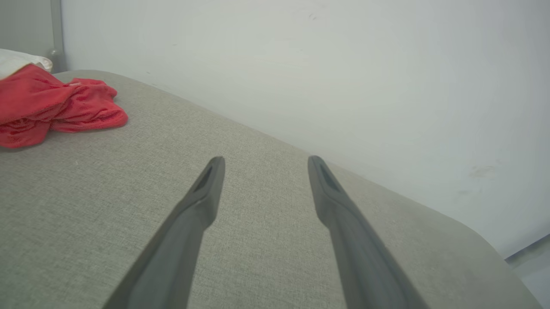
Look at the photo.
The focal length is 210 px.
Looking through the camera, the spot at pixel (412,175) is about 0.709 m away.
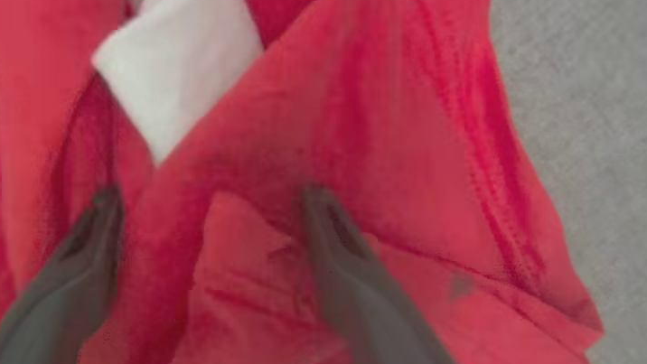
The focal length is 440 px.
Looking through the camera, the spot at pixel (27,351) is about 0.059 m away.
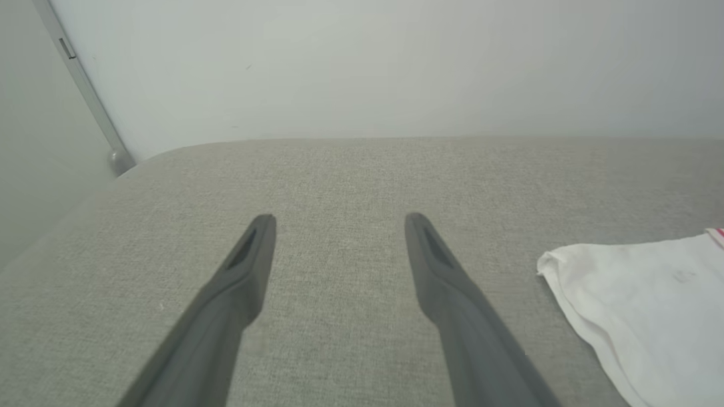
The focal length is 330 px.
Looking through the camera, the spot at pixel (586,145) is about 0.332 m away.
